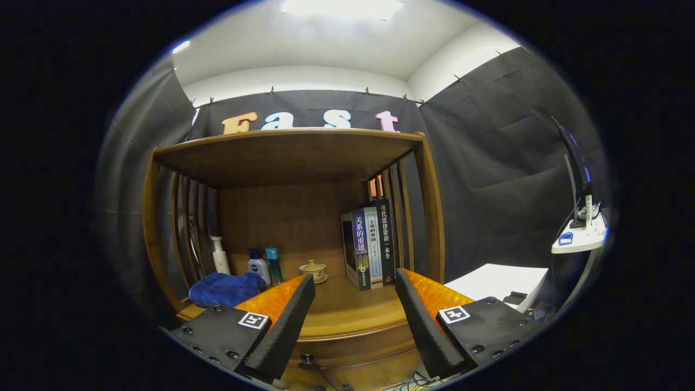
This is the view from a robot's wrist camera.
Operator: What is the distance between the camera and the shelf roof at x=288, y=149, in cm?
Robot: 30 centimeters
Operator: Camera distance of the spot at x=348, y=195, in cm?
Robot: 63 centimeters
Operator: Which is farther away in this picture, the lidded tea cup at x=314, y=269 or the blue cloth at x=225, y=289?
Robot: the lidded tea cup
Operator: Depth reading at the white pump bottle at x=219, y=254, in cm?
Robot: 40 centimeters
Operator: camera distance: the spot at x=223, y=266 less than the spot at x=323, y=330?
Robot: no
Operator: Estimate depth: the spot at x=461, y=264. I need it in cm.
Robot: 102 centimeters
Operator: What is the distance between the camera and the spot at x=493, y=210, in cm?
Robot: 85 centimeters
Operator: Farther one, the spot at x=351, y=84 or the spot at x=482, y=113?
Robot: the spot at x=351, y=84
